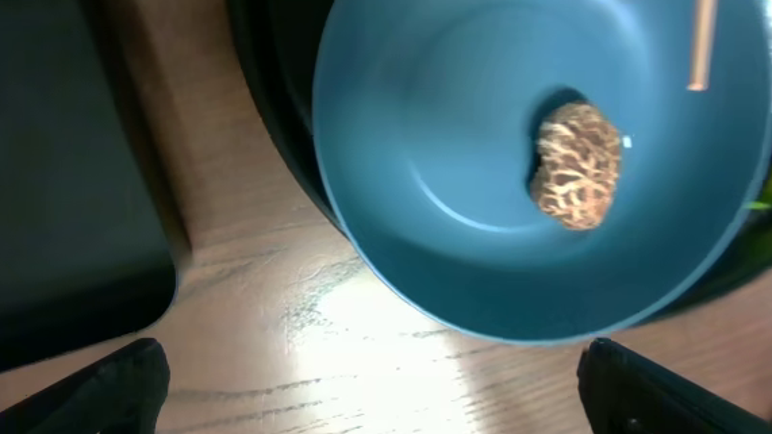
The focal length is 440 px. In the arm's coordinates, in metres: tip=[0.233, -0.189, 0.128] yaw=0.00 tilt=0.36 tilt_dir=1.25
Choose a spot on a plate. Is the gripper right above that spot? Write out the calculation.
Plate: at (483, 166)
Where the gripper would land: (343, 240)
Offset right in the picture ~ 0.072 m
Offset up in the picture ~ 0.040 m
Picture right, in the arm's axes = (cos(yaw), sin(yaw)) = (cos(0.00), sin(0.00)) = (1.000, 0.000)
Picture up, in the arm's axes = (-sin(yaw), cos(yaw)) = (0.000, 1.000)
Move = offset right * picture right + offset up * picture up = 0.072 * (1.000, 0.000) + 0.040 * (0.000, 1.000) = (0.072, 0.040) m
New position = tip + move = (0.233, -0.189) + (0.072, 0.040) = (0.305, -0.149) m
Distance to move = sqrt(0.072**2 + 0.040**2) = 0.082 m
Lined up (within 0.02 m)? 0.082 >= 0.02, so no
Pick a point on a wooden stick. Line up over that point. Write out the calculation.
Wooden stick: at (706, 25)
Where the gripper would land: (343, 240)
Offset right in the picture ~ 0.163 m
Offset up in the picture ~ 0.107 m
Picture right, in the arm's axes = (cos(yaw), sin(yaw)) = (cos(0.00), sin(0.00)) = (1.000, 0.000)
Picture up, in the arm's axes = (-sin(yaw), cos(yaw)) = (0.000, 1.000)
Move = offset right * picture right + offset up * picture up = 0.163 * (1.000, 0.000) + 0.107 * (0.000, 1.000) = (0.163, 0.107) m
New position = tip + move = (0.233, -0.189) + (0.163, 0.107) = (0.396, -0.082) m
Distance to move = sqrt(0.163**2 + 0.107**2) = 0.195 m
Lined up before moving (within 0.02 m)? 0.195 >= 0.02, so no
